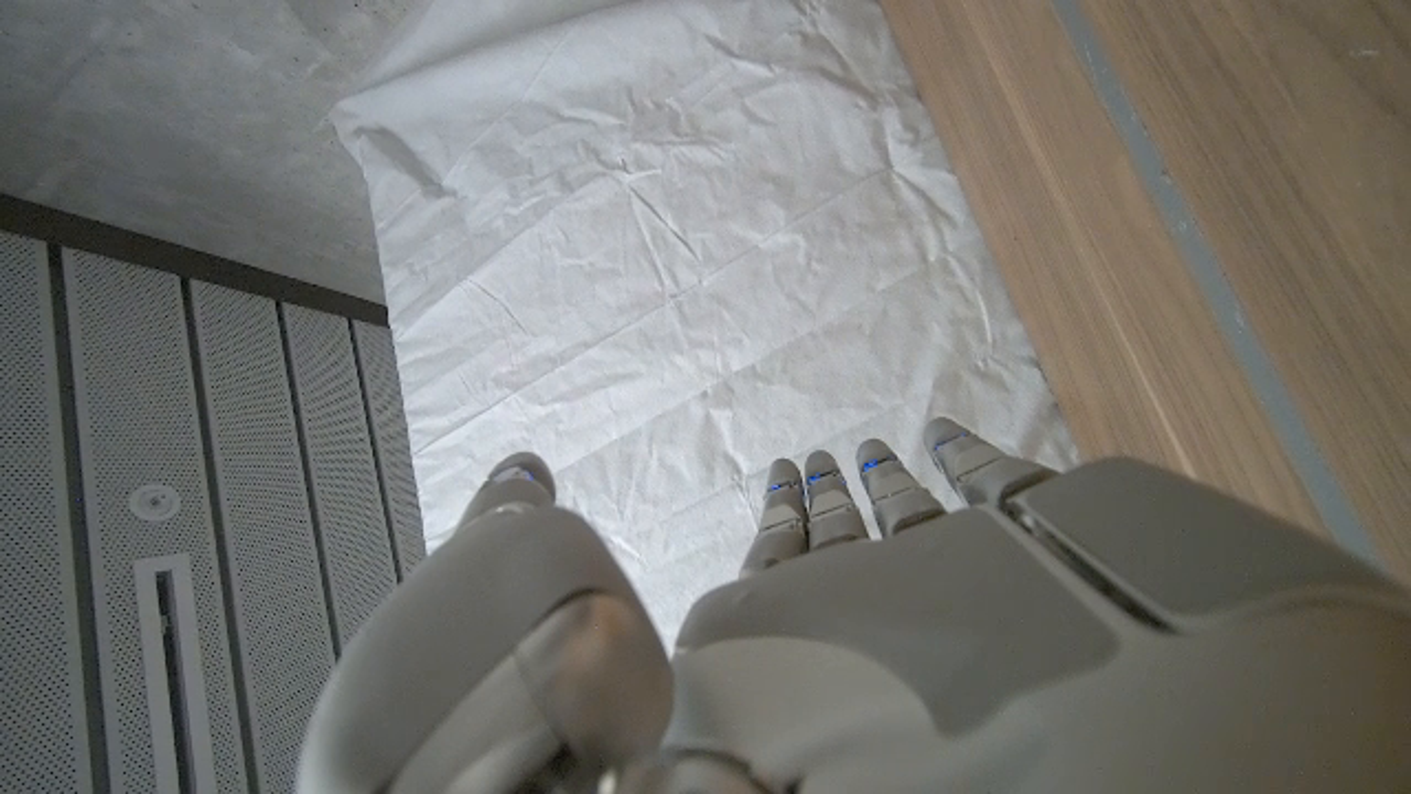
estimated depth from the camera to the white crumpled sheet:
63.7 cm
